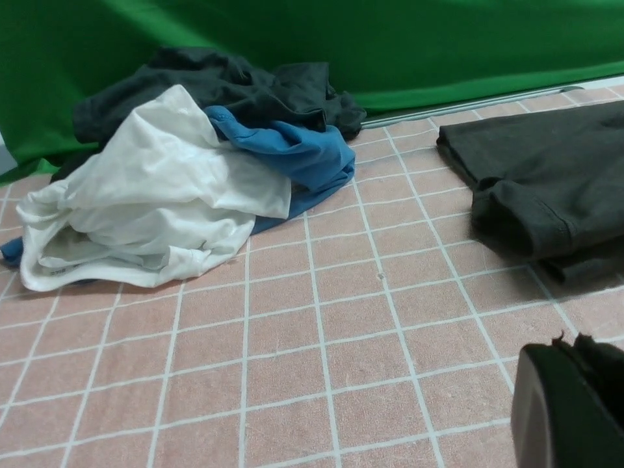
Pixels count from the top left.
[request] Is point (37, 302) more distant from the camera than 7 in? (Y/N)
[reply] Y
[request] Can you see whether point (209, 111) or point (280, 32) is farther from the camera?
[reply] Point (280, 32)
[request] Is point (9, 196) nearer than 10 in to the camera or not? (Y/N)
[reply] N
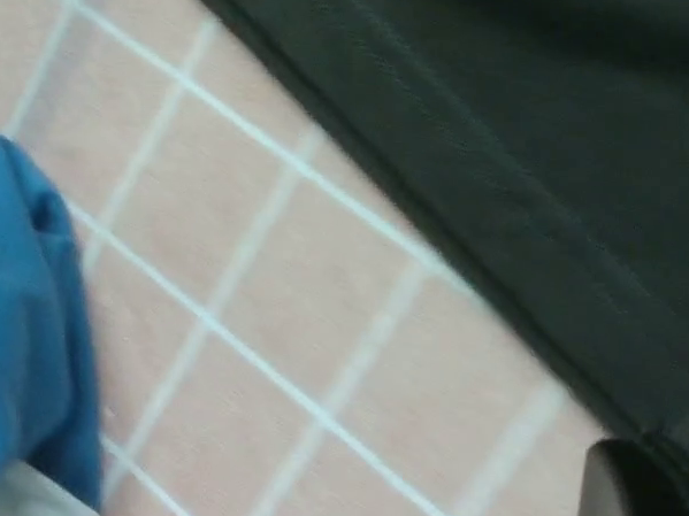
[request] Is point (368, 169) more distant from the camera than 5 in? (Y/N)
[reply] Y
[request] Is point (224, 247) nearer than 20 in to the camera or not? (Y/N)
[reply] Y
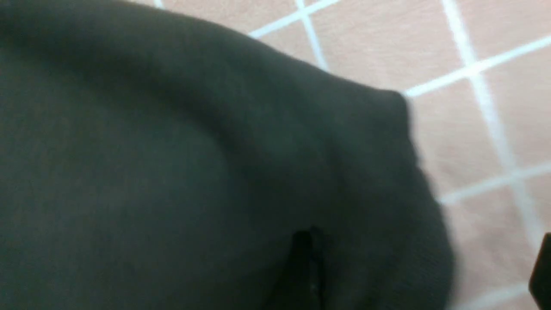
[request] Is point (470, 48) more distant from the camera than 10 in? (Y/N)
[reply] N
[request] Is point (415, 185) nearer than 11 in to the camera or not? (Y/N)
[reply] Y
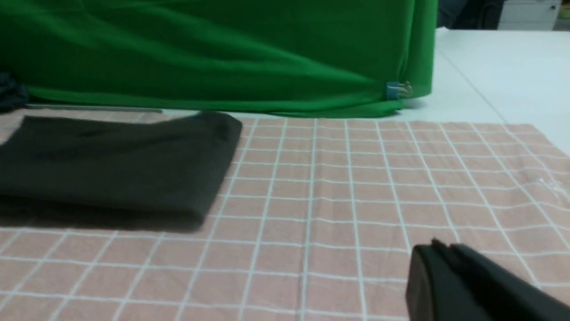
[request] Is point (55, 14) more distant from the camera than 40 in? (Y/N)
[reply] N
[request] Is point (105, 282) nearer than 6 in to the camera or not? (Y/N)
[reply] N
